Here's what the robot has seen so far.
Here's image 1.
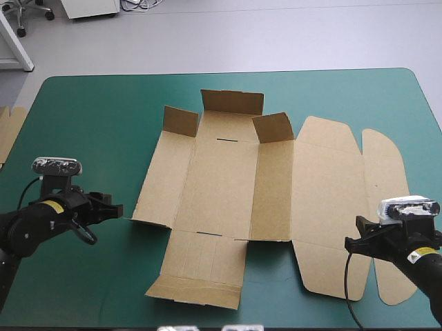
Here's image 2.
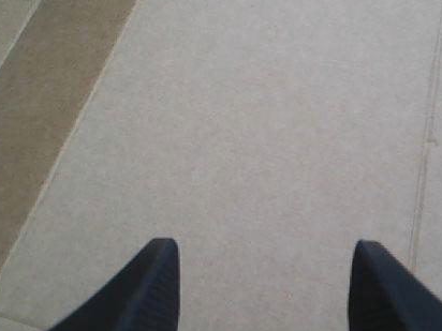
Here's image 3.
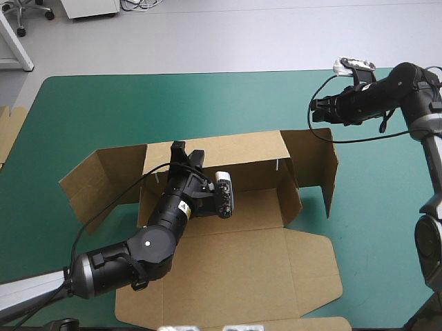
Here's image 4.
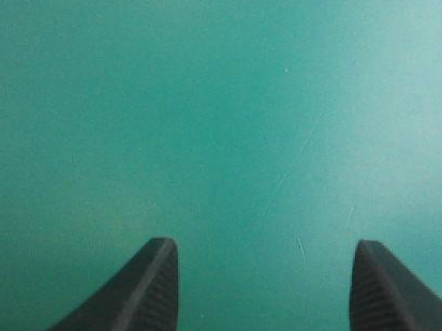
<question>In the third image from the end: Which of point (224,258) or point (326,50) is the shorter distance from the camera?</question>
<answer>point (224,258)</answer>
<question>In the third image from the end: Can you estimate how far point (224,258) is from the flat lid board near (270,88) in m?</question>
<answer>0.107 m</answer>
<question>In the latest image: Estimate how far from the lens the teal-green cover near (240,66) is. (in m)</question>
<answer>0.315 m</answer>
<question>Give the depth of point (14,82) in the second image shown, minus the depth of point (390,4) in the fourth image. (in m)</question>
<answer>0.060 m</answer>
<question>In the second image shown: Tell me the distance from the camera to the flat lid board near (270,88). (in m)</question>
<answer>0.312 m</answer>
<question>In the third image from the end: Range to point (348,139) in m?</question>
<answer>0.292 m</answer>
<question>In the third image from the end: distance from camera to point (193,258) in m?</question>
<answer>0.264 m</answer>
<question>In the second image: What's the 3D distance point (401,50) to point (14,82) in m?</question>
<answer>0.241 m</answer>
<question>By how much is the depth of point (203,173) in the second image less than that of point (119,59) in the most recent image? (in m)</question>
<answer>0.066 m</answer>
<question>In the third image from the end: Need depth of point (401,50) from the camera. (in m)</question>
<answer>0.317 m</answer>
